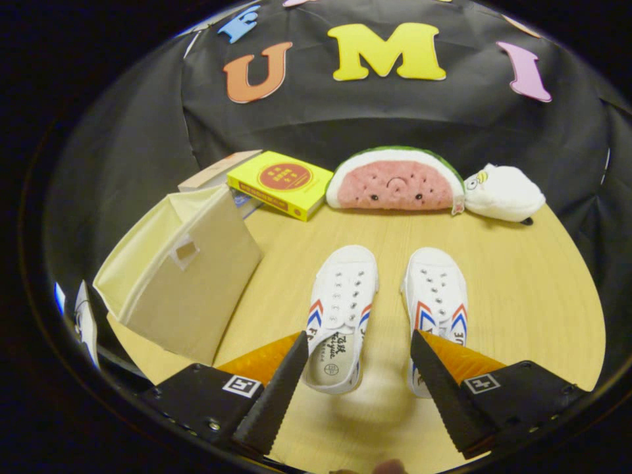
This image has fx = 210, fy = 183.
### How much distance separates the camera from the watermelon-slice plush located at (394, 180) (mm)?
Roughly 373 millimeters

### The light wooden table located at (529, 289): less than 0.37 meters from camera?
Yes

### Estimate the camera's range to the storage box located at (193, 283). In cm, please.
Roughly 22.2 centimeters

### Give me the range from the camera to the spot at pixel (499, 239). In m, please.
Roughly 0.286 meters

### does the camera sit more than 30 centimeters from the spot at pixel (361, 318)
No

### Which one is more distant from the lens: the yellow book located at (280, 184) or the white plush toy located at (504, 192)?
The yellow book

